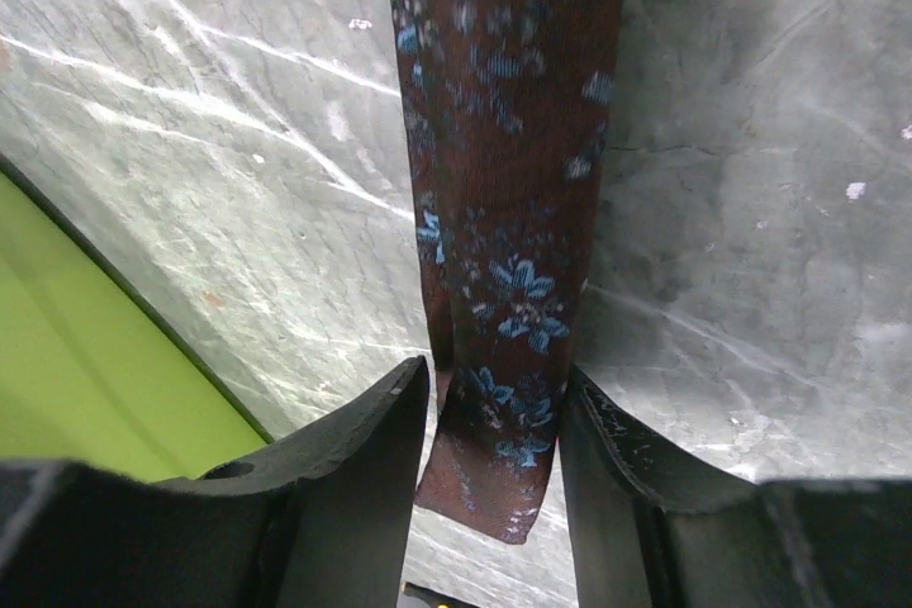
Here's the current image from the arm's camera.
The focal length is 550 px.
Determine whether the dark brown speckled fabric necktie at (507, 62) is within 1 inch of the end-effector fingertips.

No.

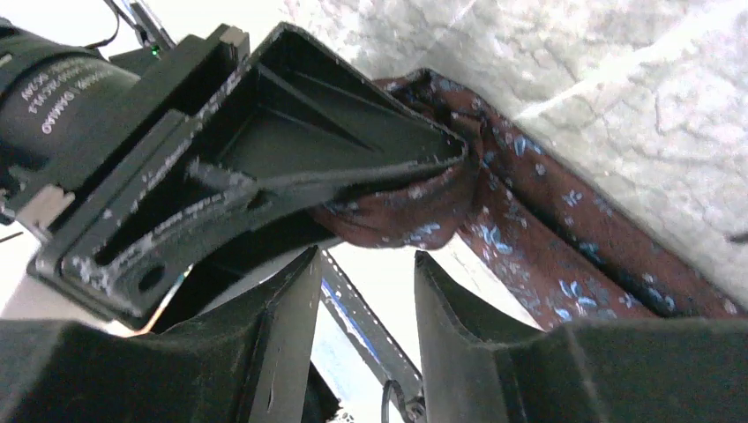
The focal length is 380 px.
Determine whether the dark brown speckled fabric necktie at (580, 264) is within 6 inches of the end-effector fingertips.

Yes.

